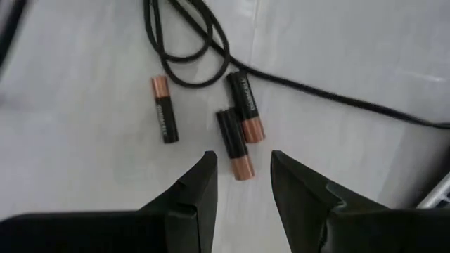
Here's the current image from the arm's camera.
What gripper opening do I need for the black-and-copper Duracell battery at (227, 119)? The real-world width of the black-and-copper Duracell battery at (227, 119) is close to 0.5 inches.
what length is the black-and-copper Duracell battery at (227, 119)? Physically, the black-and-copper Duracell battery at (227, 119) is about 1.9 inches in length.
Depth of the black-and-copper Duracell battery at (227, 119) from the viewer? By my estimate, the black-and-copper Duracell battery at (227, 119) is 5.9 inches from the camera.
